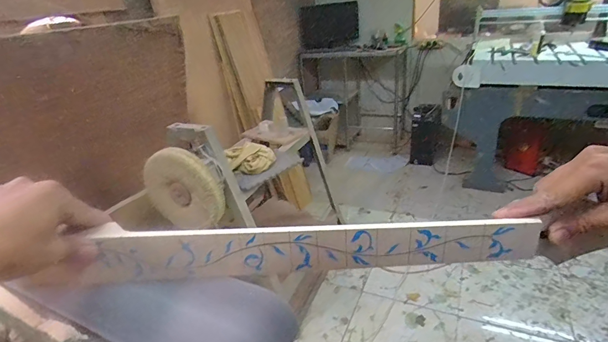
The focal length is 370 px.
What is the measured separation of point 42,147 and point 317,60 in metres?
2.157

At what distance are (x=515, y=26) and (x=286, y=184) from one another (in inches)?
65.88

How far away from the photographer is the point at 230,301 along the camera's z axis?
0.333 metres

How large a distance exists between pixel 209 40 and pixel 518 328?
1838 millimetres

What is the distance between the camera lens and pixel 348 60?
8.944ft

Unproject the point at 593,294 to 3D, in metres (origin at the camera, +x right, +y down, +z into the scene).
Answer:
(1.212, 0.516, 1.533)

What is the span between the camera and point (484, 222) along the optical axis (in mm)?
332

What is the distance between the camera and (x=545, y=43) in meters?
1.997

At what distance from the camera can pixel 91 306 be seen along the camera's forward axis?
0.348 metres

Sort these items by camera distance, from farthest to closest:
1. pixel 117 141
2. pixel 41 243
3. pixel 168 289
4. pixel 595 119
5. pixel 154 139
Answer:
pixel 595 119
pixel 154 139
pixel 117 141
pixel 168 289
pixel 41 243

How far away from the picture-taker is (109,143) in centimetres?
118.1

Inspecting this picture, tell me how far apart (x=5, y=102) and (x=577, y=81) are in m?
2.229

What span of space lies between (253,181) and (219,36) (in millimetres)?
945

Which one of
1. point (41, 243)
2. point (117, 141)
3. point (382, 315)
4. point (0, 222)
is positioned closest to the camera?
point (0, 222)

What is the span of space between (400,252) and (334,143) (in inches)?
93.94

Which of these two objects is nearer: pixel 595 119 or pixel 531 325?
pixel 531 325

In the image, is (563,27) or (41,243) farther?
(563,27)

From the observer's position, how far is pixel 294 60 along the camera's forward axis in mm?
2862

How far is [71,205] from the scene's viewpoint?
33.2 cm

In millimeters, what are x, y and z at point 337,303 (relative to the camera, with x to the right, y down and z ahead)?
(142, 563, 1554)

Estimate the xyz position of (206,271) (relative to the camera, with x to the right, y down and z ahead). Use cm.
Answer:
(-9.7, 10.0, 36.3)

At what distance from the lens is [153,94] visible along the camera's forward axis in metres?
1.284
